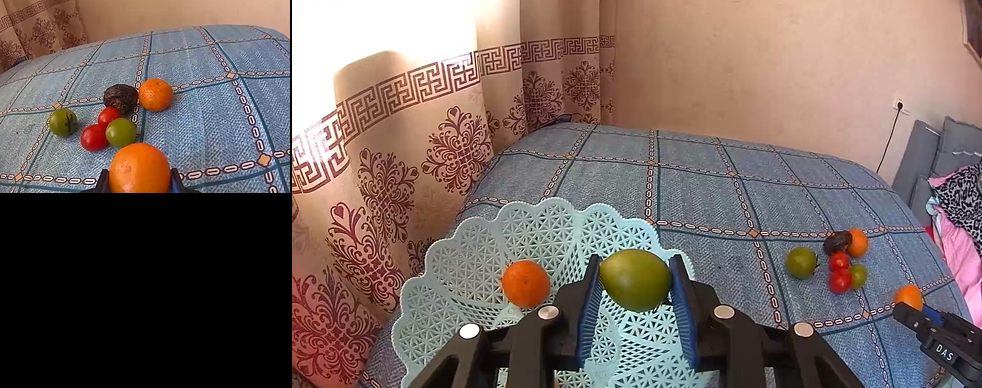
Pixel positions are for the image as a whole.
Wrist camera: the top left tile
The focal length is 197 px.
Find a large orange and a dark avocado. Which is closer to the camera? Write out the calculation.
Large orange: at (139, 175), depth ≈ 10.1 cm
Dark avocado: at (121, 98), depth ≈ 21.1 cm
Depths: 10.1 < 21.1
Closer to the camera: large orange
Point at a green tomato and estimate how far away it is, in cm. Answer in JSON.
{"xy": [62, 121], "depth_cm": 20.9}
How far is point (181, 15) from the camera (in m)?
0.909
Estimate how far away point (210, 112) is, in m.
0.198
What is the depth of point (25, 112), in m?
0.286
